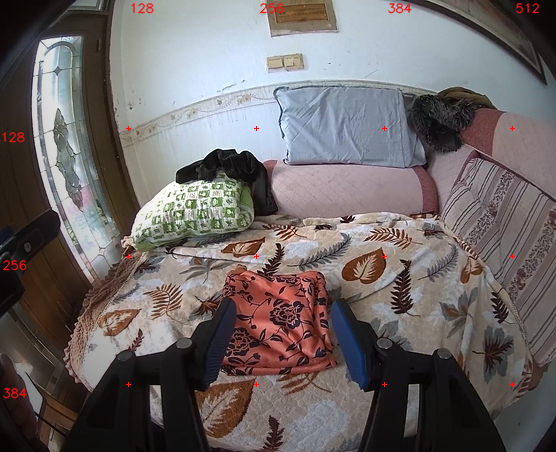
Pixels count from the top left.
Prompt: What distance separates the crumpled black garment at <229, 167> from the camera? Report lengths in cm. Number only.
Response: 82.1

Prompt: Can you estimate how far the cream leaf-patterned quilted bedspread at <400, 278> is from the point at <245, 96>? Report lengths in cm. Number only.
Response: 103.0

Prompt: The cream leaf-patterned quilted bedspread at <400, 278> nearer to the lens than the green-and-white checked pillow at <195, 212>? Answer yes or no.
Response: Yes

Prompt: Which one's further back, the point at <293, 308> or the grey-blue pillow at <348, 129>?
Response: grey-blue pillow at <348, 129>

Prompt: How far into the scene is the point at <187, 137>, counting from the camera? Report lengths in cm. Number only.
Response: 100.0

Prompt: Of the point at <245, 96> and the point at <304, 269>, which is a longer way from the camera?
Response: point at <245, 96>

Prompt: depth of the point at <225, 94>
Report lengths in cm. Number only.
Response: 85.6

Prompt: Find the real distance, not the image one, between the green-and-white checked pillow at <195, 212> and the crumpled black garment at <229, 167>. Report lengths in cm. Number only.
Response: 24.9

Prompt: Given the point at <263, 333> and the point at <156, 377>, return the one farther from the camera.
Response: point at <263, 333>

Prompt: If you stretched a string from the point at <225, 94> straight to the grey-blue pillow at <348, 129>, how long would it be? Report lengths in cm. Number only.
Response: 63.5

